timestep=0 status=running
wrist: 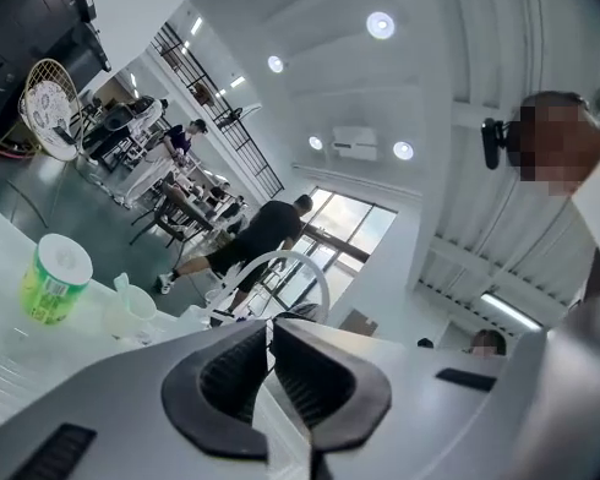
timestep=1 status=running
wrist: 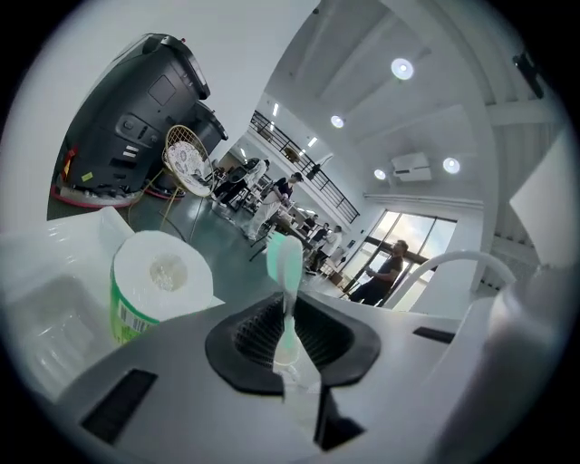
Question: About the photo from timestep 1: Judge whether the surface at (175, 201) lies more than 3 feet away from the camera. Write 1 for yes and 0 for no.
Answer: 1

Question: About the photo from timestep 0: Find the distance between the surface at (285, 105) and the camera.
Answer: 19.0 feet

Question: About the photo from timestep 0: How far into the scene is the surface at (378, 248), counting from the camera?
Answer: 15.8 feet

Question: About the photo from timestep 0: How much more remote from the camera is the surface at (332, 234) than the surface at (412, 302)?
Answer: 6.9 feet

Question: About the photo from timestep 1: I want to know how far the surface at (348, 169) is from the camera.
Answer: 21.1 feet

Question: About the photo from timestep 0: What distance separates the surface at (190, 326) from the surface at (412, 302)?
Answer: 15.4 feet

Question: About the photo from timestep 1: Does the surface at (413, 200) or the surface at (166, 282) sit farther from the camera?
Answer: the surface at (413, 200)

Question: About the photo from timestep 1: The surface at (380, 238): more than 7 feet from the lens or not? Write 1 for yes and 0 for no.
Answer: 1

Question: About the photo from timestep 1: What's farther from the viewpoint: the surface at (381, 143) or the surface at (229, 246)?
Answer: the surface at (381, 143)

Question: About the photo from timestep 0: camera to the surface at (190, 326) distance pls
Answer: 1.1 feet

